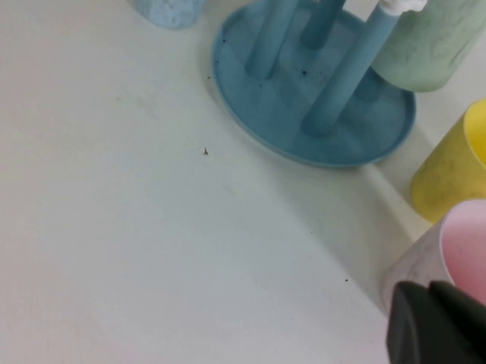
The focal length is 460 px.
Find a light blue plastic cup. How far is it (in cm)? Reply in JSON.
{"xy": [172, 14], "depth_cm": 36.7}
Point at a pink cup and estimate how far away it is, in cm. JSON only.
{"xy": [449, 253], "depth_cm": 30.7}
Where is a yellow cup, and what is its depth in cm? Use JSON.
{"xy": [449, 178], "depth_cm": 31.0}
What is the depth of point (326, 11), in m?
0.381
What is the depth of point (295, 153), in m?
0.347
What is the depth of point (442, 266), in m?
0.242
